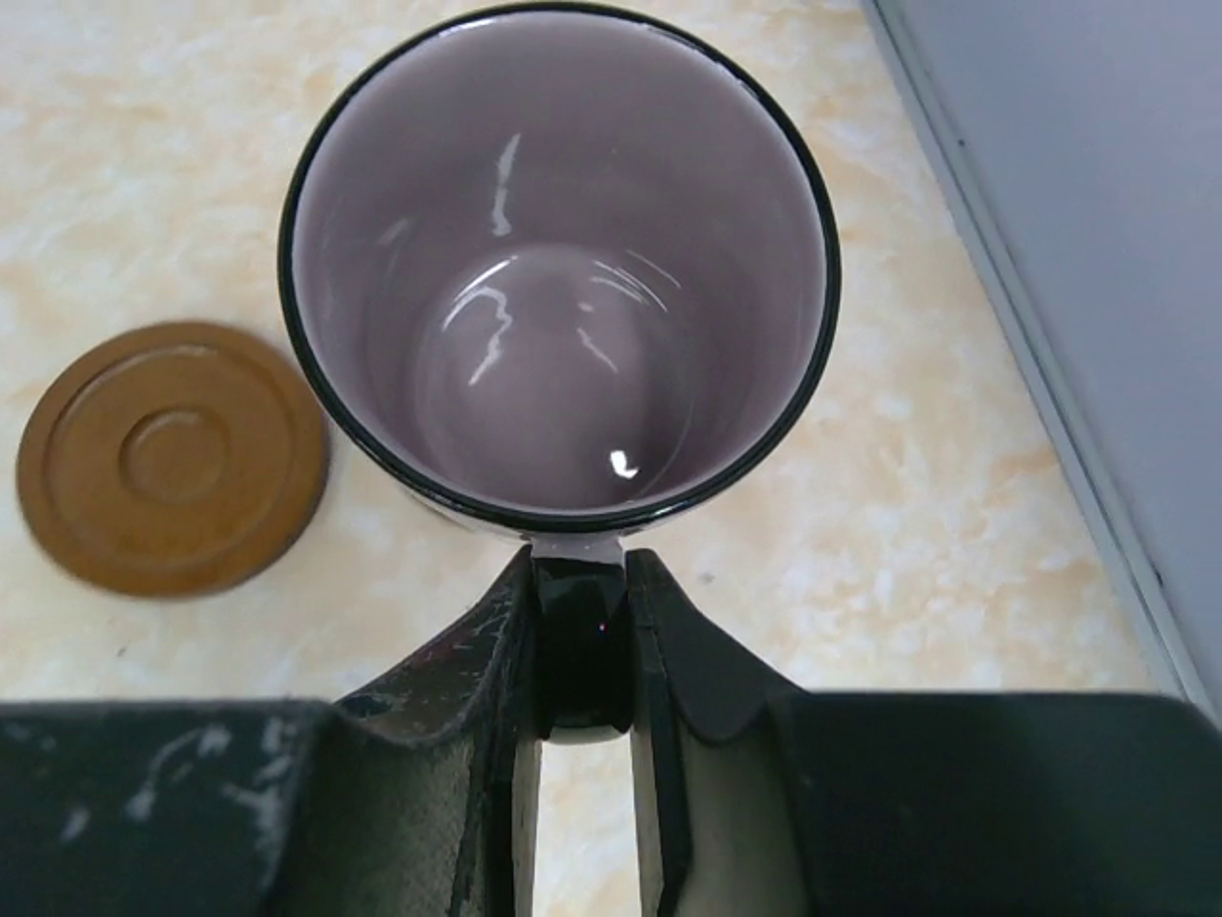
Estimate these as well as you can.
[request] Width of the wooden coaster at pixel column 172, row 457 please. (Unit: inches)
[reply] Best guess: 4.4 inches.
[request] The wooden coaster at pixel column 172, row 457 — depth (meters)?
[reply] 0.283 meters.
